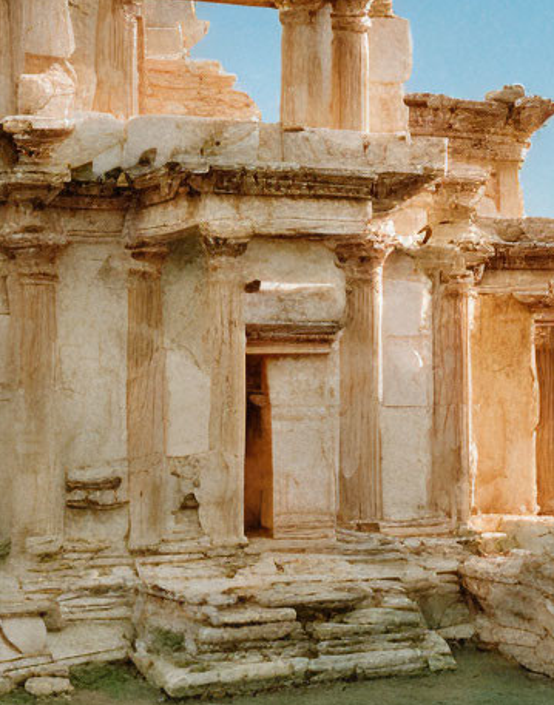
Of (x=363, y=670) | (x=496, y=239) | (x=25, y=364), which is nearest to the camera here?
(x=363, y=670)

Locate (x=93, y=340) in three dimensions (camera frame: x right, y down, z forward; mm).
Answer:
(-1855, -130, 12692)

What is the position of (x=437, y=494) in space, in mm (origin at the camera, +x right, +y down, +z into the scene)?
(1812, 1592, 14260)

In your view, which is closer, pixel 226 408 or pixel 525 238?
pixel 226 408

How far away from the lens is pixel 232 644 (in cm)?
1027

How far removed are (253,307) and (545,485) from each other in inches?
295

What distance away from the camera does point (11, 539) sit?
1234 cm

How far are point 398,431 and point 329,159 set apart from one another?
11.5 feet

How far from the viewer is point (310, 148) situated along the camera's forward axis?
12343 mm

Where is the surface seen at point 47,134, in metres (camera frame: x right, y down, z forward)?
(-2.18, -2.06, 11.72)

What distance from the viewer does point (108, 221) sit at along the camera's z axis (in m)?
12.7

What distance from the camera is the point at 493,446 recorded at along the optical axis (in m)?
17.8

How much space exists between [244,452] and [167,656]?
10.5 feet

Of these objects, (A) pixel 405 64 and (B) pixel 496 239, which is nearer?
(A) pixel 405 64

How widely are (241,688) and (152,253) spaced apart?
4.61m

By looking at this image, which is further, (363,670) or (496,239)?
(496,239)

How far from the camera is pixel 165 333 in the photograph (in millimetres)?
12817

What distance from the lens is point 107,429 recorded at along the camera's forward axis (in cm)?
1268

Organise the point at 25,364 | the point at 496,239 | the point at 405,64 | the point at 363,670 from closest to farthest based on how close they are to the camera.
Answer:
1. the point at 363,670
2. the point at 25,364
3. the point at 405,64
4. the point at 496,239

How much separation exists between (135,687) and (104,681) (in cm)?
33

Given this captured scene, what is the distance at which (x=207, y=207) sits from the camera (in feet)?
39.2

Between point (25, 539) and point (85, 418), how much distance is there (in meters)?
1.29

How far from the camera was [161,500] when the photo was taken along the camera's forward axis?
1268 cm
